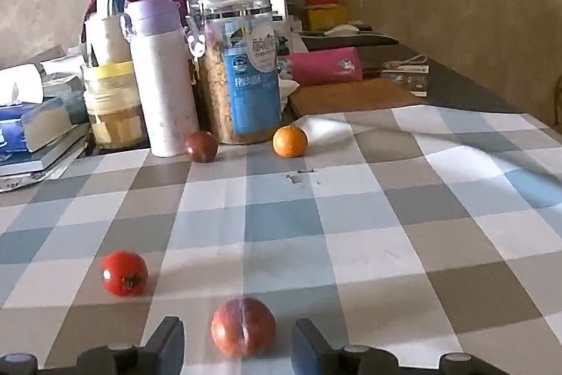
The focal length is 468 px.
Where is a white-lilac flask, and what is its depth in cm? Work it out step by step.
Pixel: (161, 79)
Opposite edges: (136, 81), (189, 72)
Size in pixels = sqrt((189 - 136)**2 + (81 - 72)**2) = 54 px
True size ~ 6.4 cm
Distance from the camera = focal length * true size / size in pixels = 468 * 6.4 / 54 = 55.5 cm
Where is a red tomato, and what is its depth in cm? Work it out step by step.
Pixel: (123, 273)
Opposite edges: (121, 251), (128, 297)
Size in pixels = sqrt((128 - 121)**2 + (297 - 251)**2) = 47 px
True size ~ 3.3 cm
Distance from the camera = focal length * true size / size in pixels = 468 * 3.3 / 47 = 32.9 cm
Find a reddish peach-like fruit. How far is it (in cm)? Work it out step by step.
Pixel: (243, 326)
Opposite edges: (210, 333), (275, 321)
Size in pixels = sqrt((275 - 210)**2 + (333 - 321)**2) = 66 px
True size ~ 3.6 cm
Distance from the camera = focal length * true size / size in pixels = 468 * 3.6 / 66 = 25.5 cm
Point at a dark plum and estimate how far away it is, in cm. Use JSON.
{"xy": [200, 146], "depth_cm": 51.6}
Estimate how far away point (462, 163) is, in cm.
43.7
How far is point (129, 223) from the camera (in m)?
0.43
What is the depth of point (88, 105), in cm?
60.2
